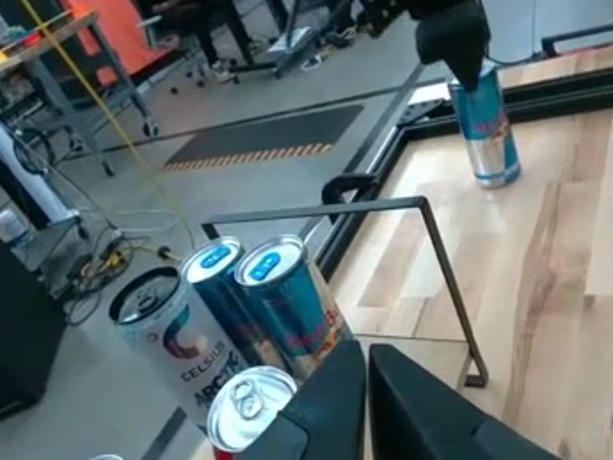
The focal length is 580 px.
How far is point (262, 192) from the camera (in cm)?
292.6
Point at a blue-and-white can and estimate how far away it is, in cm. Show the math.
Position in the image: (478, 103)
Endpoints: (462, 131), (507, 120)
Apparent span = sqrt((507 - 462)**2 + (131 - 120)**2) = 46 px
Physical span ~ 4.8 cm
Depth = focal length * physical span / apparent span = 580 * 4.8 / 46 = 60.5 cm
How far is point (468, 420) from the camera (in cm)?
7.3
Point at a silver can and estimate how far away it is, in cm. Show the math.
Position in the image: (175, 334)
Endpoints: (152, 367), (212, 317)
Apparent span = sqrt((212 - 152)**2 + (367 - 317)**2) = 78 px
Physical span ~ 5.0 cm
Depth = focal length * physical span / apparent span = 580 * 5.0 / 78 = 37.2 cm
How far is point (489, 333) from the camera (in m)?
0.50
